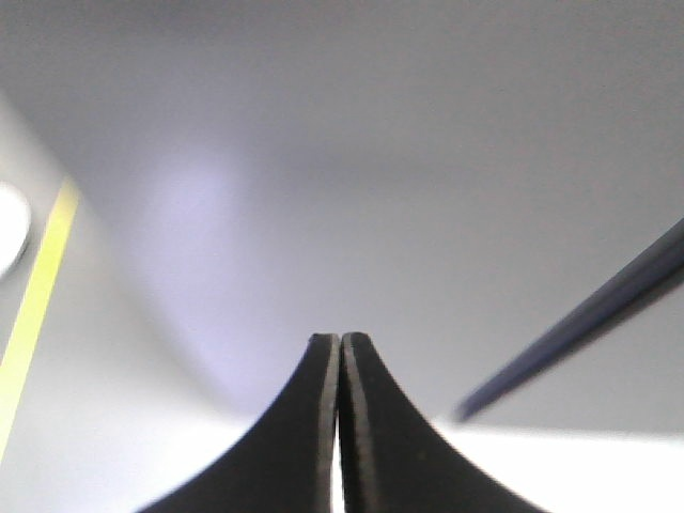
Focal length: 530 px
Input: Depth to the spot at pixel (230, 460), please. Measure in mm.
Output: 69 mm.
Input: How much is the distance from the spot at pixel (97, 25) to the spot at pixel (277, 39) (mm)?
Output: Just about 76 mm.
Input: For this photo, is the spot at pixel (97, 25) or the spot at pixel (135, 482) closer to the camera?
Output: Closer: the spot at pixel (97, 25)
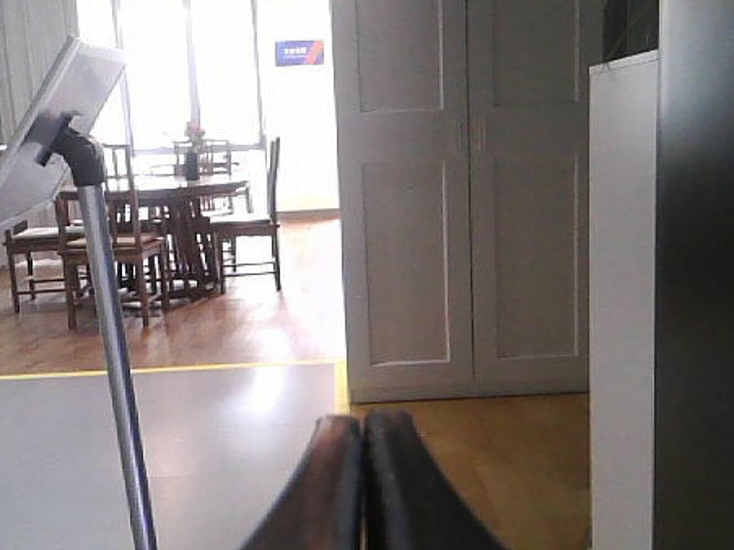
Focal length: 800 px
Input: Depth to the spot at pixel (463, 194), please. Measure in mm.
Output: 2571 mm.
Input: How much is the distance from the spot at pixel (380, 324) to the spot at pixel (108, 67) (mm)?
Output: Just about 1886 mm.
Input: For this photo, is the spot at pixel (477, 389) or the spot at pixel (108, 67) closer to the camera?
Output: Closer: the spot at pixel (108, 67)
